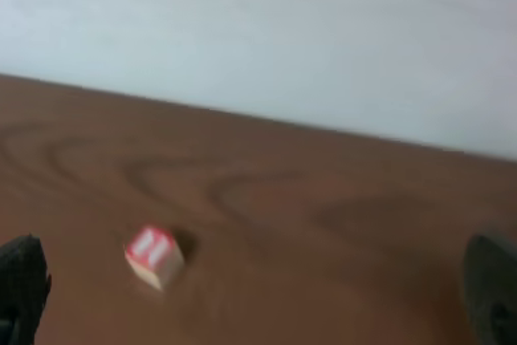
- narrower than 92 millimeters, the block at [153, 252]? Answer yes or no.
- yes
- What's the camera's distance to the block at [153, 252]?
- 333 millimeters
